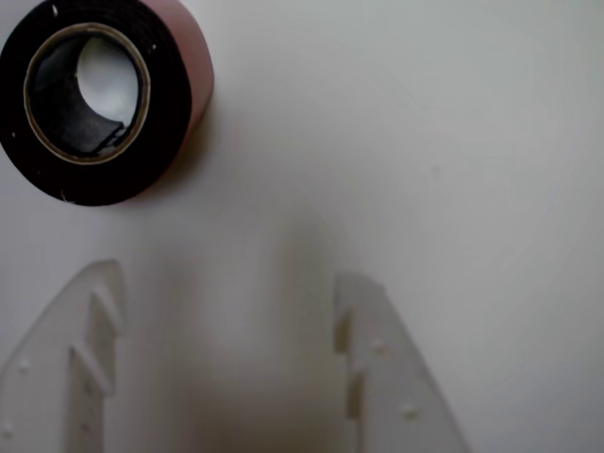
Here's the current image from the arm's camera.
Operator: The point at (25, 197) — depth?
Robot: Approx. 0.117m.
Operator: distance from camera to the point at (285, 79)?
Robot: Approx. 0.110m.
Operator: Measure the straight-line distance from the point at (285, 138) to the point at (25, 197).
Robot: Approx. 0.137m.
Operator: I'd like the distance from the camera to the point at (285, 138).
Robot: Approx. 0.115m.
